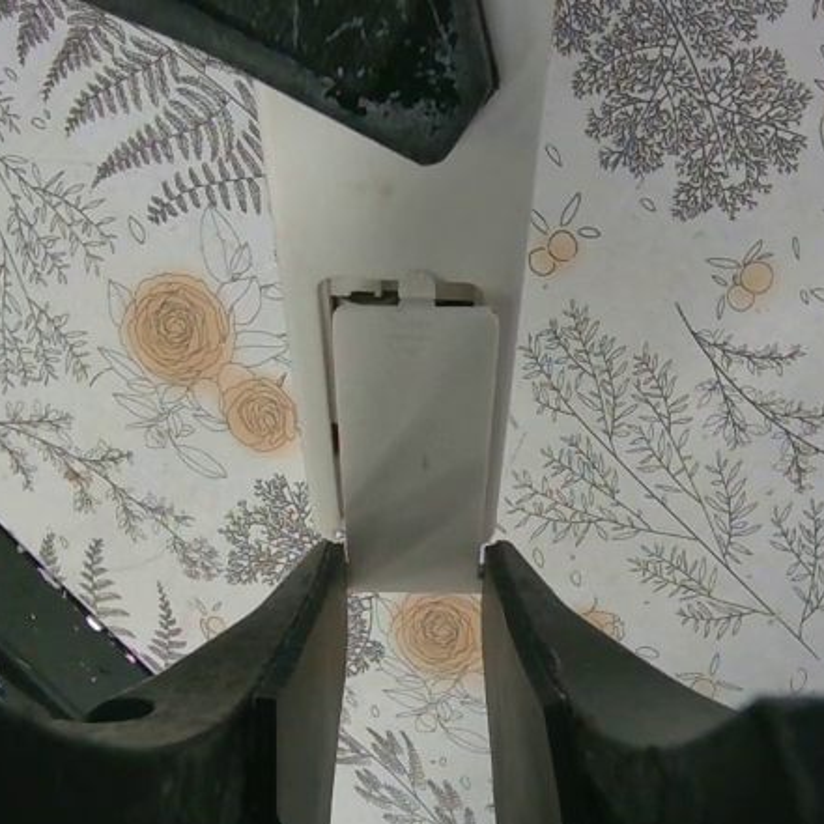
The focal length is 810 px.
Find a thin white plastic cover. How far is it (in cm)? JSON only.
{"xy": [413, 350], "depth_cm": 12.0}
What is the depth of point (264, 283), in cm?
27.3
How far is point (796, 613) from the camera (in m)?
0.284
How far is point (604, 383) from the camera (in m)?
0.268
